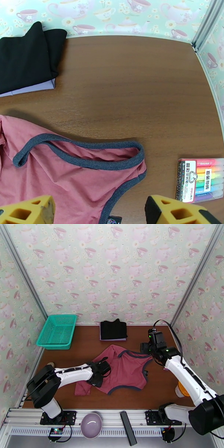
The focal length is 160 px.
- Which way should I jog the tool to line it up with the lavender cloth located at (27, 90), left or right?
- Left.
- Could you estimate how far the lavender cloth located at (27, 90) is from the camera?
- 336 millimetres.
